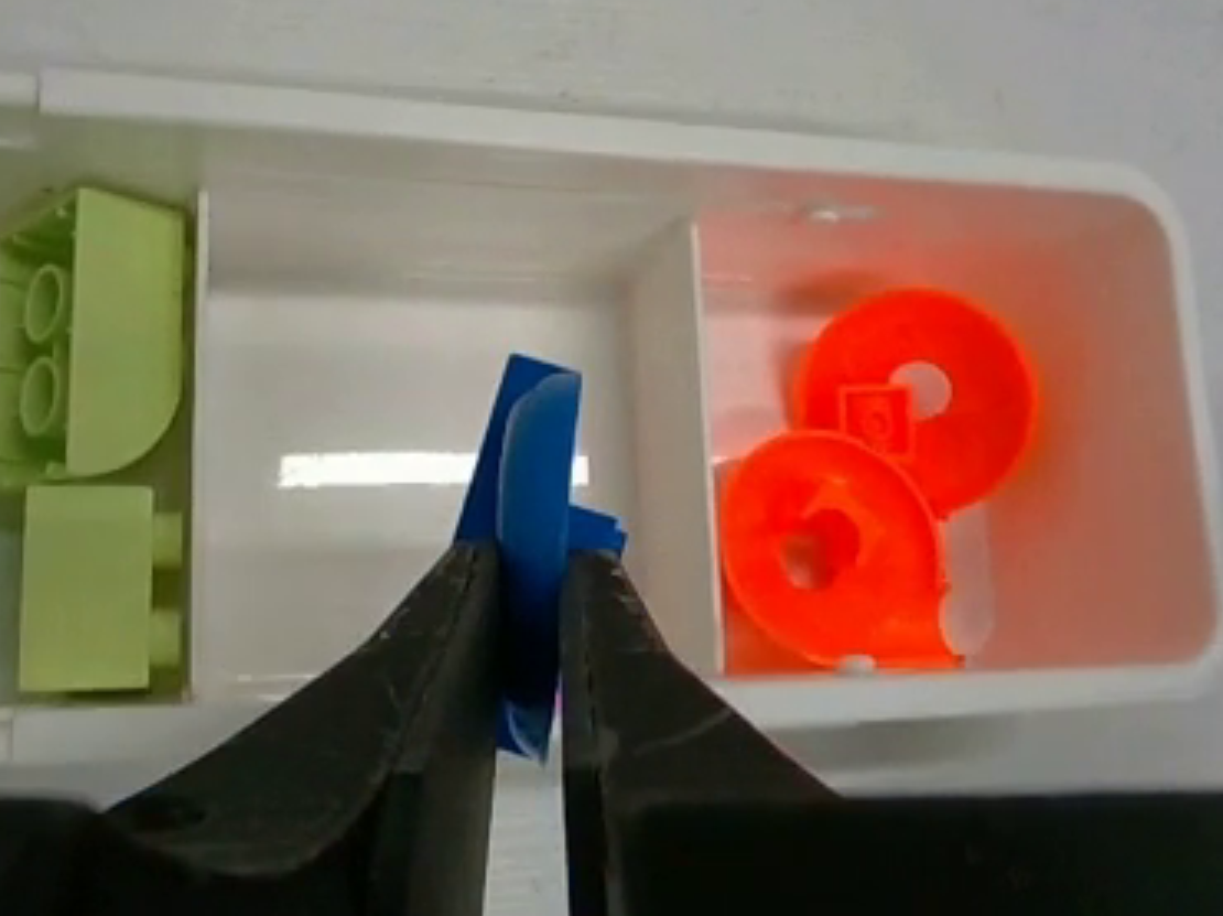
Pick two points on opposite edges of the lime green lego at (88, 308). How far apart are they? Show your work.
Real size ≈ 4.7 cm
Edges: (81, 478), (93, 190)
Size in pixels = √((93 − 81)² + (478 − 190)²) = 288 px
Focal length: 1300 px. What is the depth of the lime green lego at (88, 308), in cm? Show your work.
Depth = focal length × real size ÷ size in pixels = 1300 × 4.7 ÷ 288 = 21.2 cm
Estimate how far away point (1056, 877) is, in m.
0.03
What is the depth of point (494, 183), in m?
0.22
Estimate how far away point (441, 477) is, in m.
0.25
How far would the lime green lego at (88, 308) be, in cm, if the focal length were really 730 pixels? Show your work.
Depth = focal length × real size ÷ size in pixels = 730 × 4.7 ÷ 288 = 11.9 cm
